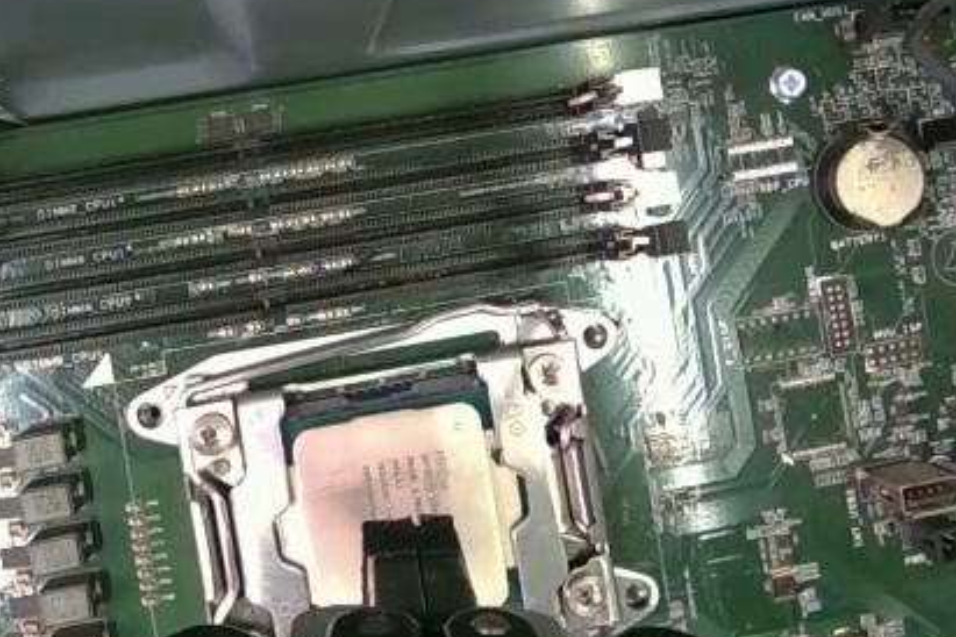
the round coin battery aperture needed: 24 millimetres
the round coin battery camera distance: 196 millimetres
